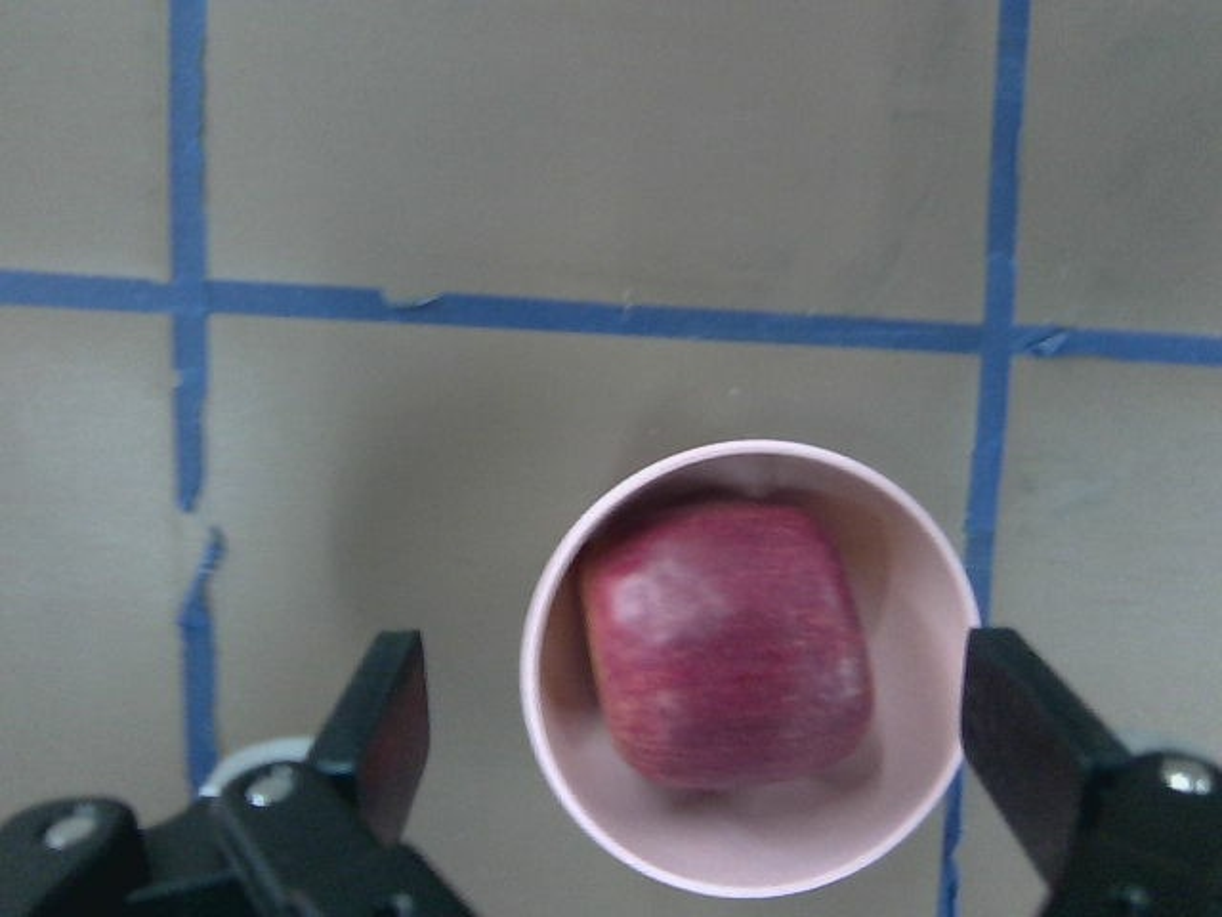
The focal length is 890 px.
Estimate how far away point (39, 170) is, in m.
0.249
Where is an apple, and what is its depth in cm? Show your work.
Pixel: (722, 629)
Endpoints: (702, 500), (752, 784)
Size in the image = sqrt((752 - 702)^2 + (784 - 500)^2) = 288 px
True size ≈ 7.2 cm
Distance from the camera = focal length * true size / size in the image = 890 * 7.2 / 288 = 22.2 cm
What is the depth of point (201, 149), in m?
0.253
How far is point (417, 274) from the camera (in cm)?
26.3
